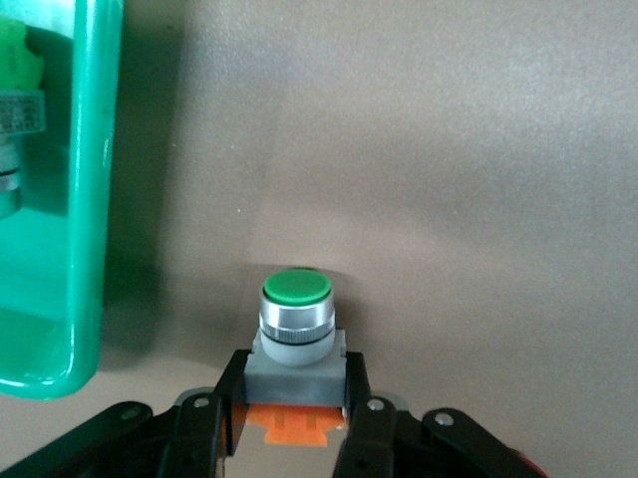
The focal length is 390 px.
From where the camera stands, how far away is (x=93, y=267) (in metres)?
0.13

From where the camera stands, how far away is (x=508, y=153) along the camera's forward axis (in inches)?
5.15

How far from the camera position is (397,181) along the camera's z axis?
0.448 ft

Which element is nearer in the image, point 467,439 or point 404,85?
point 467,439

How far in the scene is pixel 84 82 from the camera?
105mm

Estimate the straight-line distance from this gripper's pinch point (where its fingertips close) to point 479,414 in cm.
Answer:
8.3

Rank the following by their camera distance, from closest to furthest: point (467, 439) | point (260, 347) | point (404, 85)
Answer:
point (467, 439)
point (404, 85)
point (260, 347)

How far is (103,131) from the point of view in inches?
4.37

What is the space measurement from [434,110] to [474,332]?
89 mm

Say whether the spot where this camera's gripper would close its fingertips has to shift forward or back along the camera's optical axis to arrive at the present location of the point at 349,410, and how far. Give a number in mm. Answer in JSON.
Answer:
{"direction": "back", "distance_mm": 38}

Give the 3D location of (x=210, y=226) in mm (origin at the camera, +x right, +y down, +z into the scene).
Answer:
(-42, -6, 146)

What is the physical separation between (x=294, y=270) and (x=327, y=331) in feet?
0.09

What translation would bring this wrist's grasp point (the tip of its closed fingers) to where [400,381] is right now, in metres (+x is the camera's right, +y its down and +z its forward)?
(0.044, -0.002, 0.004)

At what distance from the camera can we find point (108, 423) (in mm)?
104

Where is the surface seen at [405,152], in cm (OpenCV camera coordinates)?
(2.9, -3.1, 13.3)

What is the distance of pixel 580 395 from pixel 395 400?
8.0cm

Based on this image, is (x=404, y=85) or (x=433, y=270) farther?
(x=433, y=270)

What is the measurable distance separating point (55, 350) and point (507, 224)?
0.18 meters

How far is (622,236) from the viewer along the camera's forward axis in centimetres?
13.9

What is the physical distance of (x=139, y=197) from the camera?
143mm

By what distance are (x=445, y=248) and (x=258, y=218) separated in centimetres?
7.0

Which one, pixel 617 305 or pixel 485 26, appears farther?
pixel 617 305

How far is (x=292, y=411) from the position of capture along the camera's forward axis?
0.466 feet

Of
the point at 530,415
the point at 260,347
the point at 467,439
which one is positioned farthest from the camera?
the point at 530,415

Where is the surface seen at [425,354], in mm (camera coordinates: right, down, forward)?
(43, 47, 162)

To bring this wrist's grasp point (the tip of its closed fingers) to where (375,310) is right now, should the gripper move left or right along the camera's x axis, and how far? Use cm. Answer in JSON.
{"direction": "right", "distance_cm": 3.2}

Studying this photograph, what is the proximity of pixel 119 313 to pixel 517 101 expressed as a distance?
0.564 feet
